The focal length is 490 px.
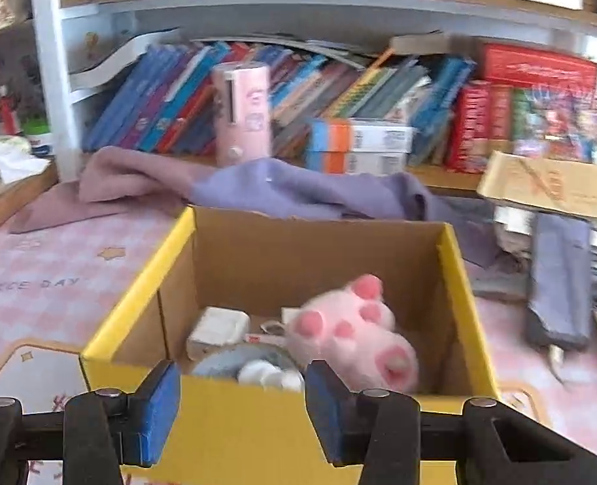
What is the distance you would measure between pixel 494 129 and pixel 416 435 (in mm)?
777

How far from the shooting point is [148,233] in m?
0.641

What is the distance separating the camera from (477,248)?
61.5 centimetres

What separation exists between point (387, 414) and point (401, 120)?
2.316 feet

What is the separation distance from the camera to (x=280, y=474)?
28.5 cm

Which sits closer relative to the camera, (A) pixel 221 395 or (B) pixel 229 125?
(A) pixel 221 395

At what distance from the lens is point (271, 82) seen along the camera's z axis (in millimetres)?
730

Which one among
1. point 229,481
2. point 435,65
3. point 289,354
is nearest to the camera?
point 229,481

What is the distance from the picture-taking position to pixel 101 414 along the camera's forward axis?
0.080 metres

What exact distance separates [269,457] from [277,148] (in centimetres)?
56.9

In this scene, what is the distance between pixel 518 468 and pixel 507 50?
2.534 ft

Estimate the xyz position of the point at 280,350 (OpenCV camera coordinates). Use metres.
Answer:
(-0.014, 0.087, 0.391)

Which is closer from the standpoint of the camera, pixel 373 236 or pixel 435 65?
pixel 373 236

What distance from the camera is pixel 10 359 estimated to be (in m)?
0.410

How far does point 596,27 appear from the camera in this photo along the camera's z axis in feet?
1.902

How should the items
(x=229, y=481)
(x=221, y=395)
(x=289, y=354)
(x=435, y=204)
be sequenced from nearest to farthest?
1. (x=221, y=395)
2. (x=229, y=481)
3. (x=289, y=354)
4. (x=435, y=204)

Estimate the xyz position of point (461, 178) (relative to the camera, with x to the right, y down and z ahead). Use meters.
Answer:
(0.260, -0.102, 0.744)

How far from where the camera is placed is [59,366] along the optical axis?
0.409 m

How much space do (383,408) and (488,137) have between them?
2.494 feet

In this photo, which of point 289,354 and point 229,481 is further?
point 289,354

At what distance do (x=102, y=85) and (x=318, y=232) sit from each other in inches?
22.68

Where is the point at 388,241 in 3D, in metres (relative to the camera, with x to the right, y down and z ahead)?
(0.080, -0.001, 0.431)

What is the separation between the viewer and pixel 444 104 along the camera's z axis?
723 mm
